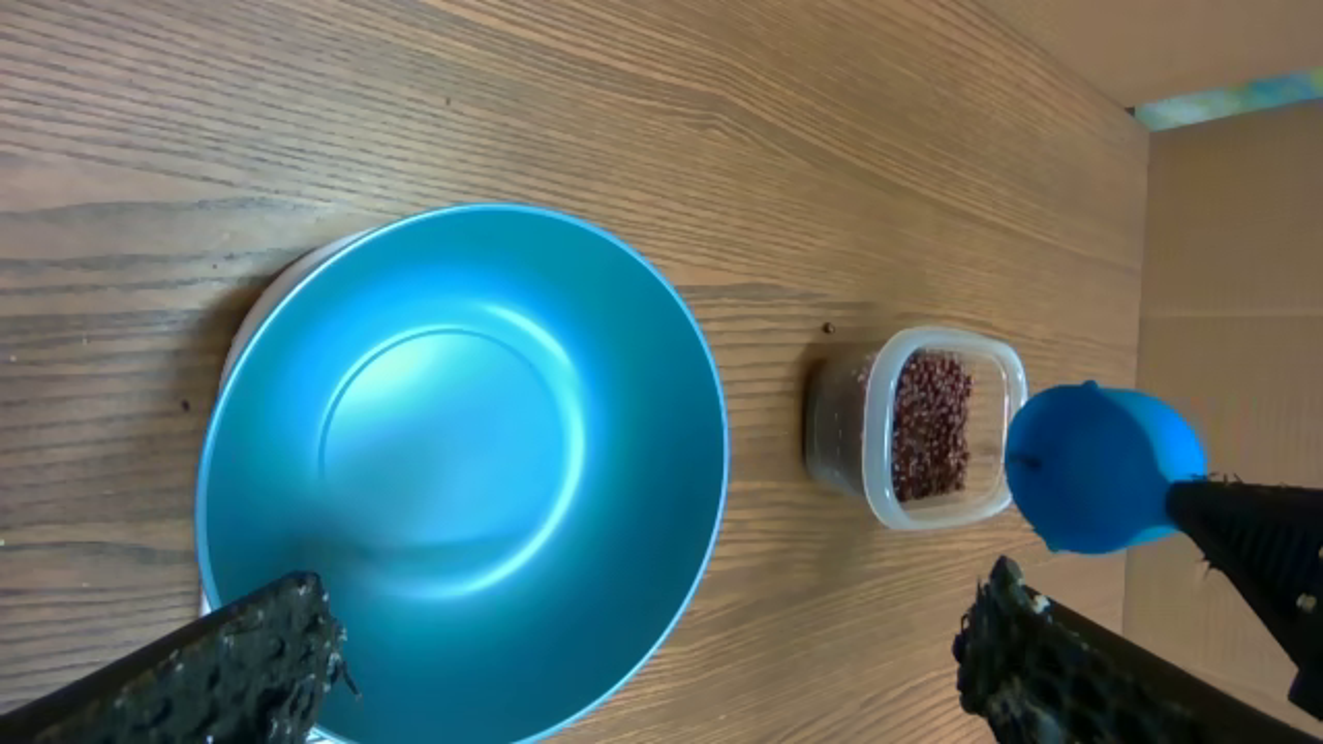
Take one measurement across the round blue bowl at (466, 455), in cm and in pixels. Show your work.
Physical size ≈ 16.4 cm
Opposite edges: (201, 473), (726, 473)
Size in the image = 726 - 201 = 525 px
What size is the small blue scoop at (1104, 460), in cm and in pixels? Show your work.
Physical size ≈ 7.9 cm
Opposite edges: (1104, 389), (1104, 552)
Size in the image = 552 - 389 = 163 px
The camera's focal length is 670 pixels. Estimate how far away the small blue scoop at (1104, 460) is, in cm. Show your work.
Distance from the camera = focal length × physical size / size in the image = 670 × 7.9 / 163 = 32.5 cm
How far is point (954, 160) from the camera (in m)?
0.52
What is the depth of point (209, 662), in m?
0.07
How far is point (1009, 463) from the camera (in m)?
0.38
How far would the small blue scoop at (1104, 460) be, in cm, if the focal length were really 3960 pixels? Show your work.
Distance from the camera = focal length × physical size / size in the image = 3960 × 7.9 / 163 = 191.9 cm
